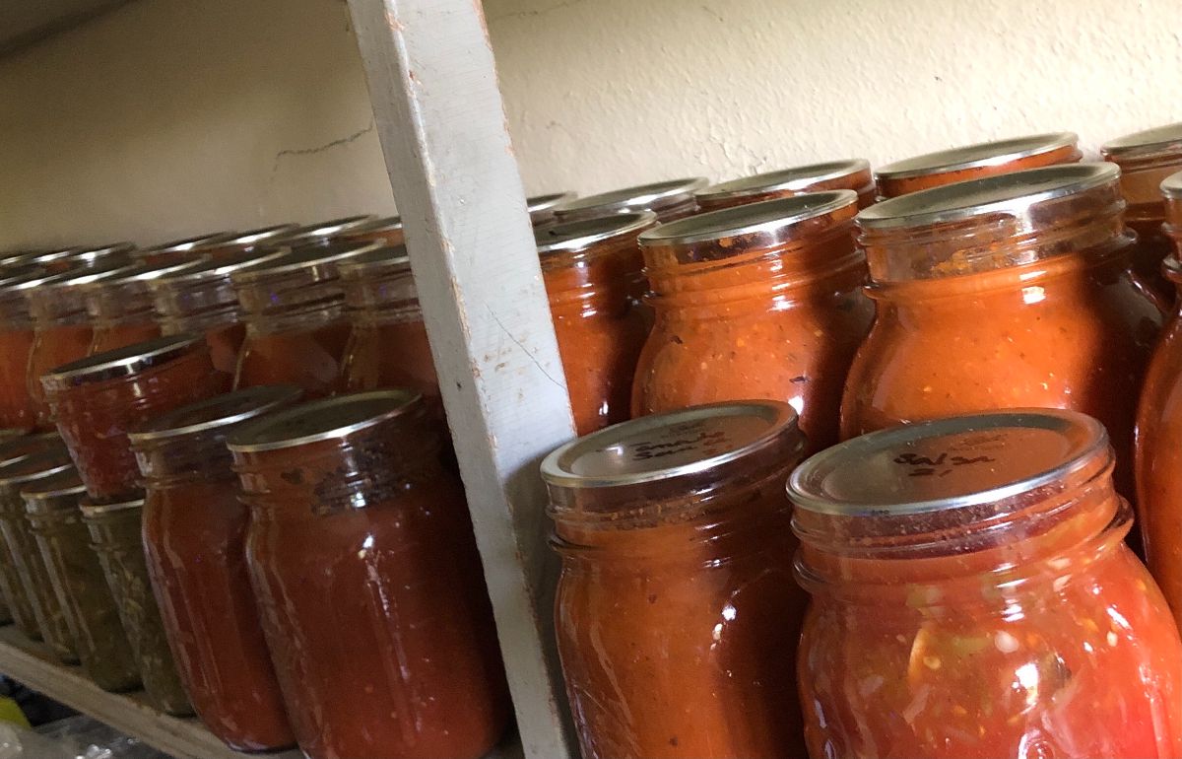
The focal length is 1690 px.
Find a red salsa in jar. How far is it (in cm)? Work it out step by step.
Pixel: (124, 404)
Endpoints: (70, 451), (202, 338)
Apparent size = √((202 − 70)² + (451 − 338)²) = 174 px
True size ≈ 8.2 cm
Distance = focal length × true size / apparent size = 1690 × 8.2 / 174 = 79.6 cm
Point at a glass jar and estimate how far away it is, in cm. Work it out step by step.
Pixel: (209, 564)
Endpoints: (191, 404), (234, 748)
Apparent size = √((234 − 191)² + (748 − 404)²) = 347 px
True size ≈ 15.3 cm
Distance = focal length × true size / apparent size = 1690 × 15.3 / 347 = 74.5 cm
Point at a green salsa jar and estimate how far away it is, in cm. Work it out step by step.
Pixel: (136, 599)
Endpoints: (105, 505), (173, 713)
Apparent size = √((173 − 105)² + (713 − 505)²) = 219 px
True size ≈ 10.6 cm
Distance = focal length × true size / apparent size = 1690 × 10.6 / 219 = 81.8 cm
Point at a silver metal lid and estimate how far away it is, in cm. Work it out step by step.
Pixel: (947, 463)
Endpoints: (788, 490), (1105, 435)
Apparent size = √((1105 − 788)² + (490 − 435)²) = 322 px
True size ≈ 9.9 cm
Distance = focal length × true size / apparent size = 1690 × 9.9 / 322 = 52.0 cm
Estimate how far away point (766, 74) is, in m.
0.816
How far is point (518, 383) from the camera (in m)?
0.615
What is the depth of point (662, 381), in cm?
63.3
